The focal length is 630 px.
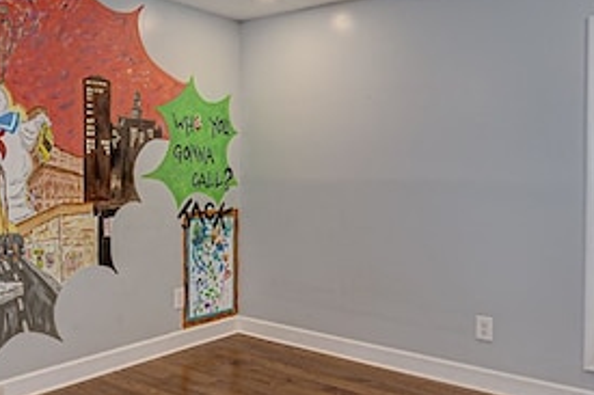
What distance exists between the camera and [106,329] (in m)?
3.65

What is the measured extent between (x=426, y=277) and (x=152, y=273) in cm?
168

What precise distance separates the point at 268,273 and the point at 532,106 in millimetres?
2030

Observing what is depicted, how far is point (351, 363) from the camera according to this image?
13.7 feet

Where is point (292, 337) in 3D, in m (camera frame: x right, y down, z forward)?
(-0.07, 0.97, 4.49)

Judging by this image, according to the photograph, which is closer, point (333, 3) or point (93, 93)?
point (93, 93)

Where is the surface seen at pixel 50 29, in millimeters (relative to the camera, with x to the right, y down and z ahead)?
(-1360, -931, 3221)

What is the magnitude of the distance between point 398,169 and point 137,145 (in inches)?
64.4

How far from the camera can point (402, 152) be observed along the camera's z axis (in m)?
4.04

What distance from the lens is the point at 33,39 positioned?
3.13 meters

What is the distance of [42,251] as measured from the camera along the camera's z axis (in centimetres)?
324

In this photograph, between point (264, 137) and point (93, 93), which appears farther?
point (264, 137)

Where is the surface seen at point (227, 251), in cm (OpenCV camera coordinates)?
(-53, 39, 459)

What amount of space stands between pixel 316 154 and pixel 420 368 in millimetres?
1484

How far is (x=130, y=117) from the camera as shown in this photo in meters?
3.78

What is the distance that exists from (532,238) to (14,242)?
9.10ft

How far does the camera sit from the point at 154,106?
12.9ft

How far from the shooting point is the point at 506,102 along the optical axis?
12.2 ft

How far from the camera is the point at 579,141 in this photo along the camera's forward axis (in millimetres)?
3517

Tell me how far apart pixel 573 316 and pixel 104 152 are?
2689 mm
